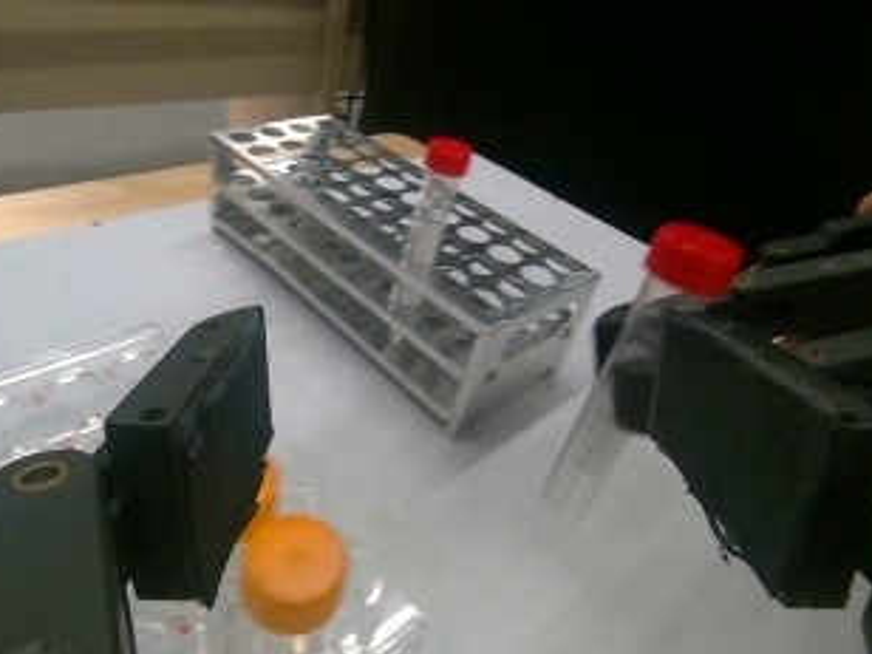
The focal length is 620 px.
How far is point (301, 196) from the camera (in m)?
0.351
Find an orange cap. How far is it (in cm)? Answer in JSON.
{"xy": [295, 553], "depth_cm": 11.9}
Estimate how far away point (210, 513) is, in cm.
7.9
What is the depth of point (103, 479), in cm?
6.9
